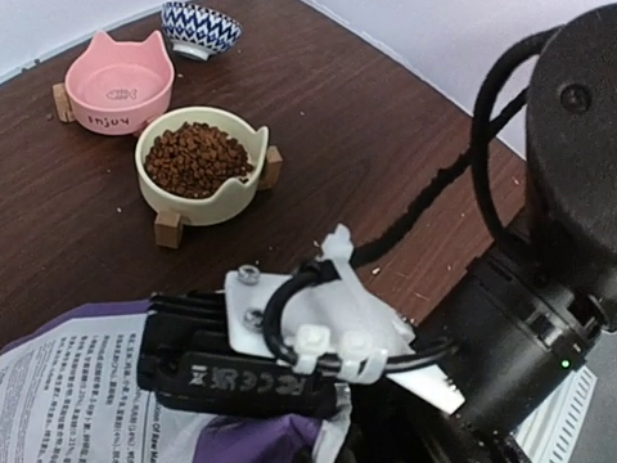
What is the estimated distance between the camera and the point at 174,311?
108 millimetres

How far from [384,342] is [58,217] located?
39.2 centimetres

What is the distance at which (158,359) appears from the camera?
0.345 feet

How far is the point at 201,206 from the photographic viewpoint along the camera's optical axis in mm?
376

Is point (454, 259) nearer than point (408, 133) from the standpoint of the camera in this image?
Yes

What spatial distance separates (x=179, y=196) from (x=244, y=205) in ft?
0.213

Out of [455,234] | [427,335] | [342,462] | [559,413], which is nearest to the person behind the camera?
[342,462]

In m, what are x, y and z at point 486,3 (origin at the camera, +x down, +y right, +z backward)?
(-0.365, 0.280, -0.583)

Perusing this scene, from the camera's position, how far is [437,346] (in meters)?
0.125

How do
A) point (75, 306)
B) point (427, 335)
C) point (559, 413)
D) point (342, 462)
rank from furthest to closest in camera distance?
1. point (559, 413)
2. point (75, 306)
3. point (427, 335)
4. point (342, 462)

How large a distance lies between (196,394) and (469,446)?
0.078 meters

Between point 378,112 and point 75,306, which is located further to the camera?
point 378,112

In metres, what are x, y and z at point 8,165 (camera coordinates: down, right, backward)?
(-0.076, -0.335, -0.400)

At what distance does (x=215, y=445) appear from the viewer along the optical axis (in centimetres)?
10.7

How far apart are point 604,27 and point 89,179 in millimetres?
458

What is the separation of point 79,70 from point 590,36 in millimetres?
513

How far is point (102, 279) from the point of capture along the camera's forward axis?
1.202ft

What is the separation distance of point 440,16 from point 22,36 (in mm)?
649

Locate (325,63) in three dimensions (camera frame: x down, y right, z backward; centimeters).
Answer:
(-25.7, 2.6, -62.9)

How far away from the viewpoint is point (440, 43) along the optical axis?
67.7 centimetres

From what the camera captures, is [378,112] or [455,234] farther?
[378,112]

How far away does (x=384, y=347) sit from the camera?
0.103 m

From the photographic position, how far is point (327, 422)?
89 millimetres
